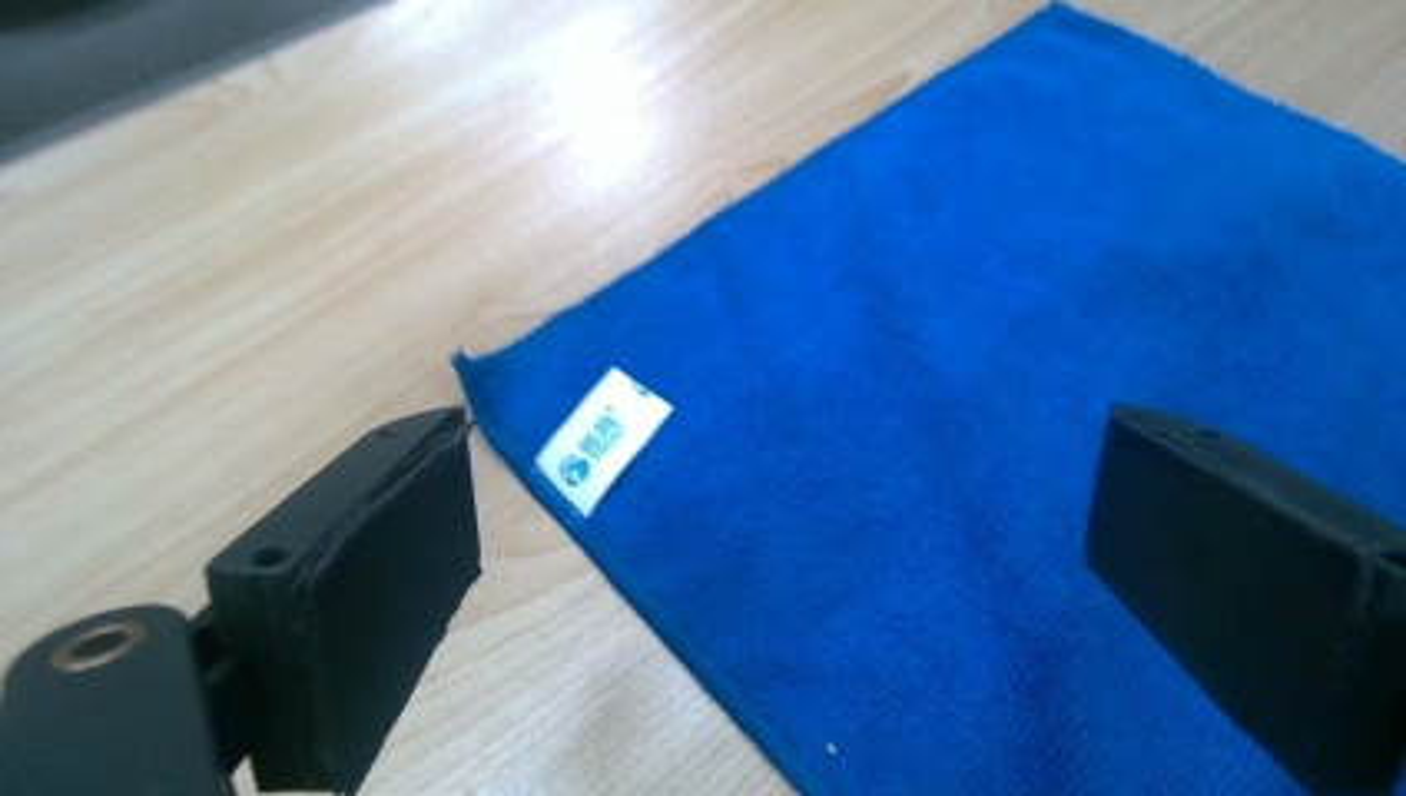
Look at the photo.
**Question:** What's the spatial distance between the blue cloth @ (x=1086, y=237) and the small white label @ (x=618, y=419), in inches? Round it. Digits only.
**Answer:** 6

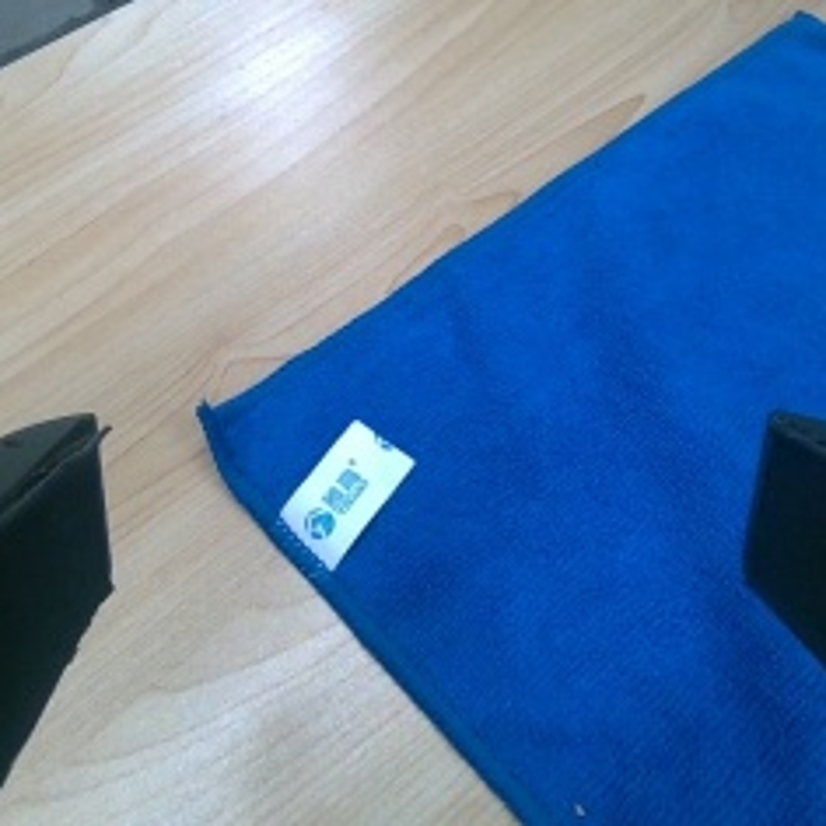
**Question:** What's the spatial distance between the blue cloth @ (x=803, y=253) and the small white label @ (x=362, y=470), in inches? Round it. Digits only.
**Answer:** 6

